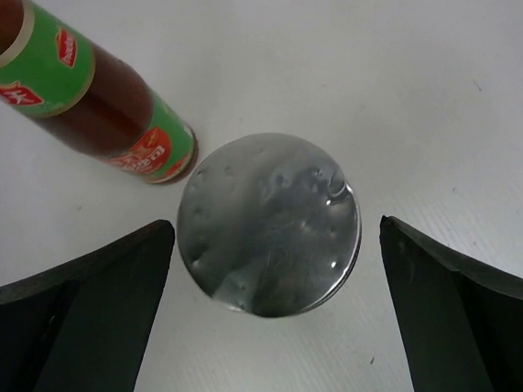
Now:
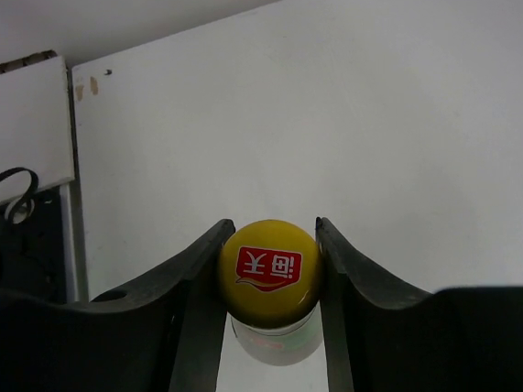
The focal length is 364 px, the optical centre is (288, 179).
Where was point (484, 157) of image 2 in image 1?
[385, 14]
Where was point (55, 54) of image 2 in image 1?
out of view
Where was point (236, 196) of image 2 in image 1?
hidden
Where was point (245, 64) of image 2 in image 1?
out of view
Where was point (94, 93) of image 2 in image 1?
out of view
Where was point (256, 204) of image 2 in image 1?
hidden
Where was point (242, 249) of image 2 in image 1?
moved
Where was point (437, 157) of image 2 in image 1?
[328, 22]
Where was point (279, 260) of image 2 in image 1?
moved
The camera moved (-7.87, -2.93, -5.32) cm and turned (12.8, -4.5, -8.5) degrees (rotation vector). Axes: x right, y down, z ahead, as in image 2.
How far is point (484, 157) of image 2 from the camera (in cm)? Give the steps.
Match in image 1: (385, 14)
Lens distortion: small
With the camera's turn undone = (385, 14) rotated by (-12.8, 4.5, 8.5) degrees = (425, 118)
Disparity in x = 425 − 484 = -59 px
Pixels from centre = 425 − 288 = 137 px
Depth = (focal length × move right − pixels from centre × move ahead) ÷ disparity = (364 × (-7.87) − 137 × (-5.32)) ÷ (-59) = (-2864.68 − (-728.84)) ÷ (-59) = -2135.84 ÷ (-59) = 36.2 cm
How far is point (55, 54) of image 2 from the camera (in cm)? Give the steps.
Match in image 1: out of view, so can't triangulate
Depth by eye ≈ 46.0 cm
